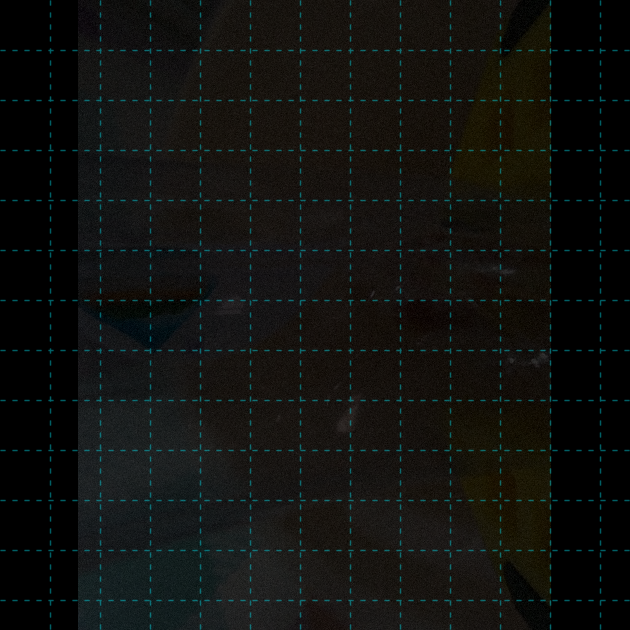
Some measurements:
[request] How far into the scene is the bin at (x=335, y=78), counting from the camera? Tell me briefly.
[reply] Roughly 0.203 metres from the viewpoint.
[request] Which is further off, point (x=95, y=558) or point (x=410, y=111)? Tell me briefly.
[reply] Point (x=410, y=111) is farther.
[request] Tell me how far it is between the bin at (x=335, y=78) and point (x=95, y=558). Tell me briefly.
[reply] I get 0.290 metres.
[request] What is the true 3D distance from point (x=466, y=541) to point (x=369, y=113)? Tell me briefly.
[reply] Around 0.240 metres.
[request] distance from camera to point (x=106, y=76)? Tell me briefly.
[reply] Depth: 0.257 metres.
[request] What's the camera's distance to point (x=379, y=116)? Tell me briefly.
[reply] 0.246 metres or so.
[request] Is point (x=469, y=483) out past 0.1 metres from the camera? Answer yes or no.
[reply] No
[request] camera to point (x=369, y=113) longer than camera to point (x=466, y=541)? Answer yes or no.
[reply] Yes
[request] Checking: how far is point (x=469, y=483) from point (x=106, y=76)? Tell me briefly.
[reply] Somewhere around 0.317 metres.
